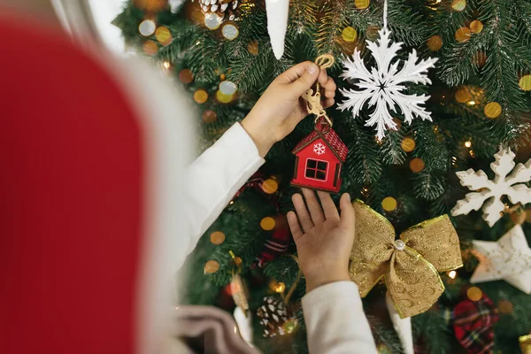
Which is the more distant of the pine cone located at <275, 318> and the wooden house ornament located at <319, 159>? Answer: pine cone
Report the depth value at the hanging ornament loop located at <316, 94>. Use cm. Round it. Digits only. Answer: 62
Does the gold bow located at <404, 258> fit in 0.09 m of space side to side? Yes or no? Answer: No
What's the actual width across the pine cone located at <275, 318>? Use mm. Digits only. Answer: 45
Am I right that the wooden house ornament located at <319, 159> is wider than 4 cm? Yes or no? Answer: Yes
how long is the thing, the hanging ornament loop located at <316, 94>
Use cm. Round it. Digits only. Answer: 8
